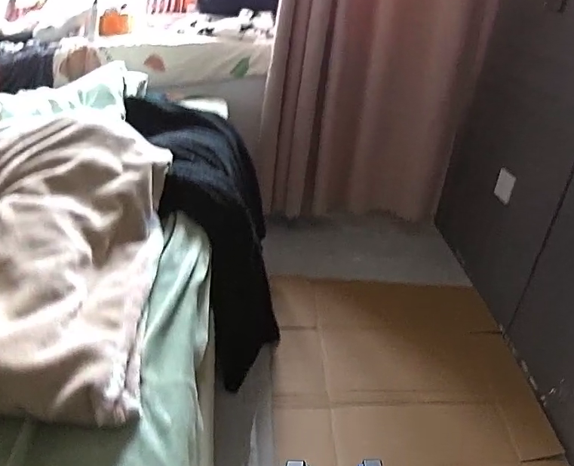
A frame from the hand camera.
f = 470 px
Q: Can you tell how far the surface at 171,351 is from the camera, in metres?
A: around 0.489 m
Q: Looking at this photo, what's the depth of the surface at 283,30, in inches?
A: around 52.7 in
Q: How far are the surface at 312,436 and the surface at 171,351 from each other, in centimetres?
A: around 53.3 cm
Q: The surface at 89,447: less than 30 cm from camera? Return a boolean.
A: false
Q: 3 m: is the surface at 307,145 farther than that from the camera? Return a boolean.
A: false
